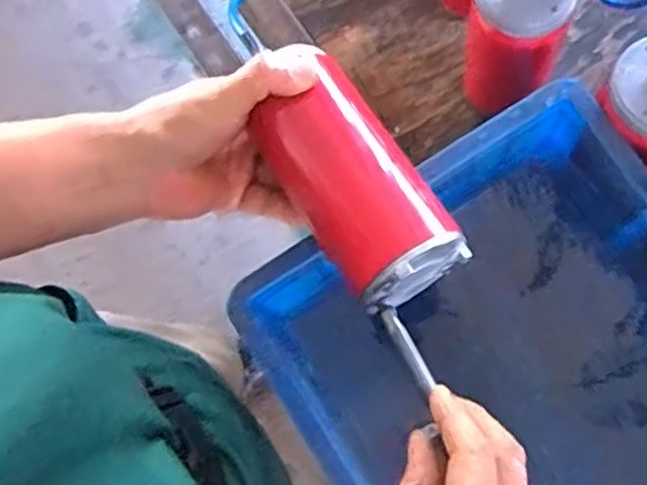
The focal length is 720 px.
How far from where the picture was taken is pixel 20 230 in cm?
43.5

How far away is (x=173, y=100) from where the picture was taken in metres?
0.446

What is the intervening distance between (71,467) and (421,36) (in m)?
0.499

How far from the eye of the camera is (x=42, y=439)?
0.999ft

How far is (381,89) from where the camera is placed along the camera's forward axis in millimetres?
669

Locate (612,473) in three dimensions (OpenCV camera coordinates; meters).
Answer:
(0.239, 0.191, 0.567)

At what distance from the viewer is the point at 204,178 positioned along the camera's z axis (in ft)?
1.543

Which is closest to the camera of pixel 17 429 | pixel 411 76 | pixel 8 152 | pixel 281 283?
pixel 17 429

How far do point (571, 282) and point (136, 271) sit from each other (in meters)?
1.011

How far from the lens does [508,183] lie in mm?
582

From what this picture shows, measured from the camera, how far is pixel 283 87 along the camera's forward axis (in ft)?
1.440

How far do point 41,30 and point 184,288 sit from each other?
25.33 inches

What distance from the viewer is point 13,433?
0.958 feet

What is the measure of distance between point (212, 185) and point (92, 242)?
3.363 ft

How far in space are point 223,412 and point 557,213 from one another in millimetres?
304

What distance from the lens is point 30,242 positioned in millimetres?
444

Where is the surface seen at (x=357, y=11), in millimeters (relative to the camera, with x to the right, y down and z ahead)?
(34, -220, 686)

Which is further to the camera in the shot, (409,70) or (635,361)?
(409,70)

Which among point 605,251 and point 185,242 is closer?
point 605,251

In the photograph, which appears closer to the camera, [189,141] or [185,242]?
[189,141]

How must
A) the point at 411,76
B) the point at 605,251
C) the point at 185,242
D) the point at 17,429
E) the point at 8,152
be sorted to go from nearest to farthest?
1. the point at 17,429
2. the point at 8,152
3. the point at 605,251
4. the point at 411,76
5. the point at 185,242

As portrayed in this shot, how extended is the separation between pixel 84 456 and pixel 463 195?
36.6 cm

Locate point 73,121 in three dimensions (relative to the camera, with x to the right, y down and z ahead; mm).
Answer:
(-142, -70, 440)
